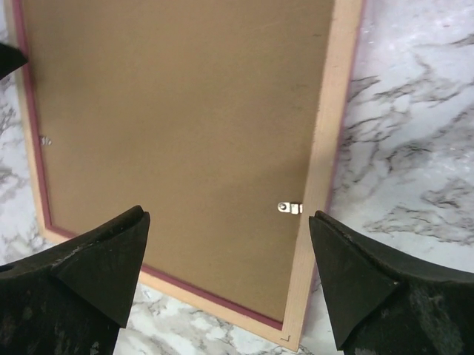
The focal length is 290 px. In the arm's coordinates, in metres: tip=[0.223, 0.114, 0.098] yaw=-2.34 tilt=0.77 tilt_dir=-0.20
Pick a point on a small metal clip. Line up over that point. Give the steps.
Small metal clip: pixel (286, 207)
Going straight down, the gripper lands at: (278, 184)
Offset right in the image ≈ 0.007 m
Offset up in the image ≈ -0.017 m
Image right, in the arm's axes = (cos(yaw), sin(yaw)) = (cos(-2.34), sin(-2.34)) = (-0.696, -0.718)
Image up, in the arm's axes = (-sin(yaw), cos(yaw)) = (0.718, -0.696)
Move = offset right · image right + offset up · image up = 0.007 · (-0.696, -0.718) + (-0.017) · (0.718, -0.696) = (-0.017, 0.007) m
New position = tip + move = (0.223, 0.114) + (-0.017, 0.007) = (0.206, 0.121) m
Length of the move = √((-0.017)² + 0.007²) = 0.018 m
Already lined up (within 0.02 m)? 0.018 < 0.02, so yes
